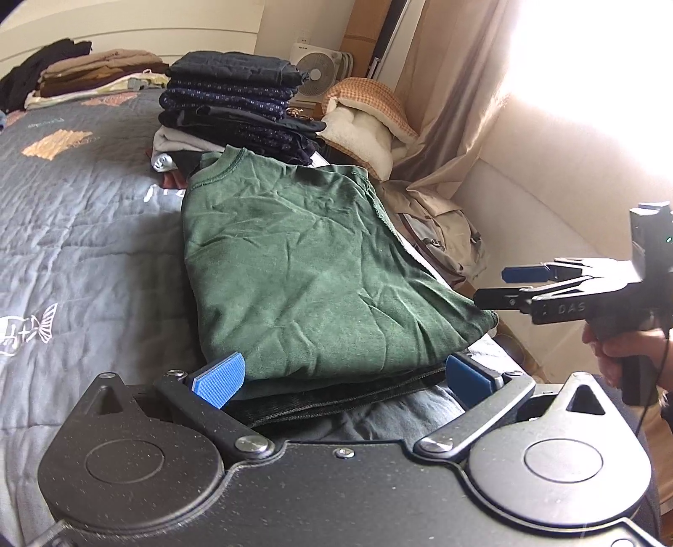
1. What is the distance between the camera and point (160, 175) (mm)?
493 mm
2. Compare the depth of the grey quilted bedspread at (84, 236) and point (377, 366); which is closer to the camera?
Point (377, 366)
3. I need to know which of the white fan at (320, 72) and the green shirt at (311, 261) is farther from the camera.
The white fan
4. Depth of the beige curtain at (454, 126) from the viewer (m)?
1.021 m
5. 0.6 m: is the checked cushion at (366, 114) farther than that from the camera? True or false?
True
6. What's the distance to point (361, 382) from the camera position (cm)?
24.8 cm
